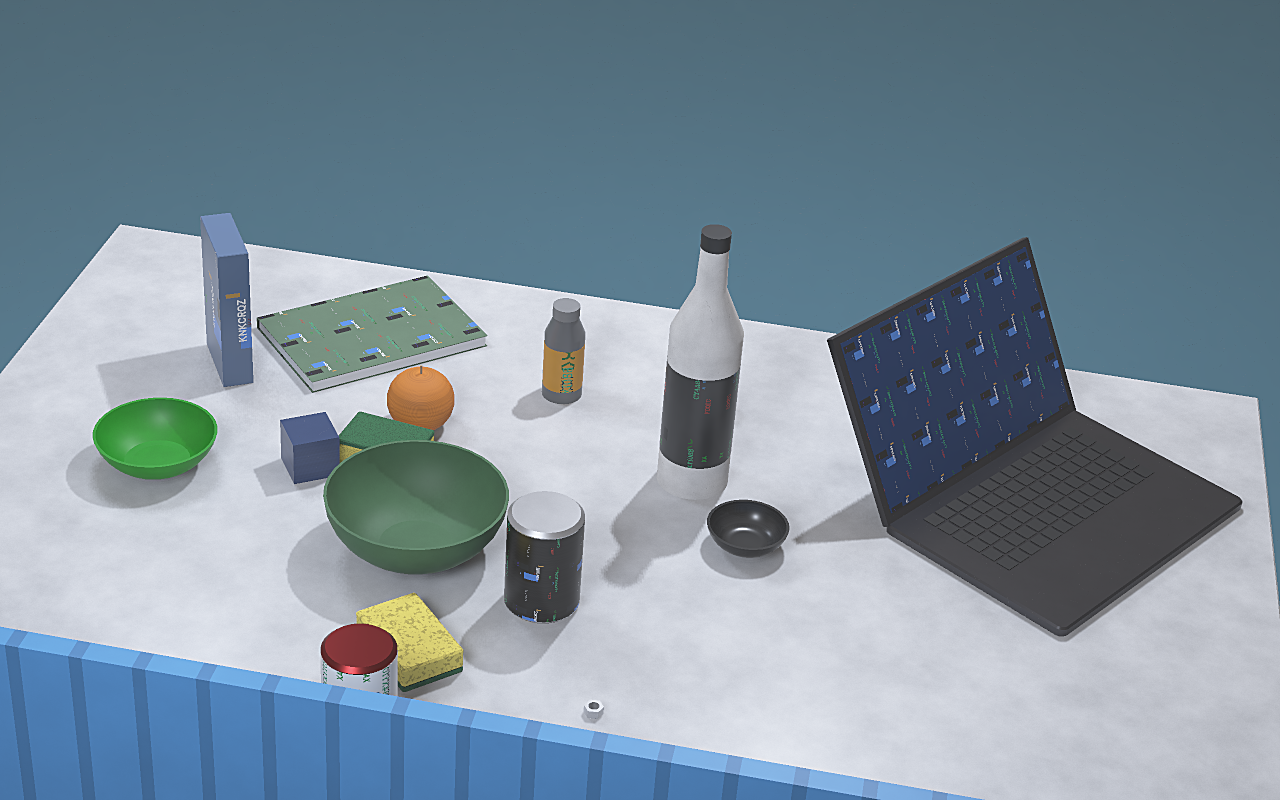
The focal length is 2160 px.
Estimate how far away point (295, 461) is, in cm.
222.9
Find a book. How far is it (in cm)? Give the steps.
Position in the image: (370, 333)
Opposite edges: (281, 355), (462, 310)
Apparent size = sqrt((462 - 281)**2 + (355 - 310)**2) = 187 px
Physical size ~ 22.3 cm
Distance = focal length * physical size / apparent size = 2160 * 22.3 / 187 = 257.6 cm
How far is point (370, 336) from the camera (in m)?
2.46
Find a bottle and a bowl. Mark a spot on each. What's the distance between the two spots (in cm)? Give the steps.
Bottle: at (563, 353), depth ~ 236.4 cm
Bowl: at (155, 437), depth ~ 228.6 cm
Difference in the image plane ~ 43.8 cm
Depth difference = 236.4 - 228.6 = 7.8 cm
Straight-line distance = sqrt(difference in the image plane**2 + depth difference**2) = sqrt(43.8**2 + 7.8**2) = 44.5 cm
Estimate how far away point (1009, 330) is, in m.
2.37
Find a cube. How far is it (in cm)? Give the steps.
Position in the image: (309, 447)
Opposite edges: (304, 415), (315, 479)
Apparent size = sqrt((315 - 304)**2 + (479 - 415)**2) = 65 px
Physical size ~ 6.8 cm
Distance = focal length * physical size / apparent size = 2160 * 6.8 / 65 = 226.0 cm
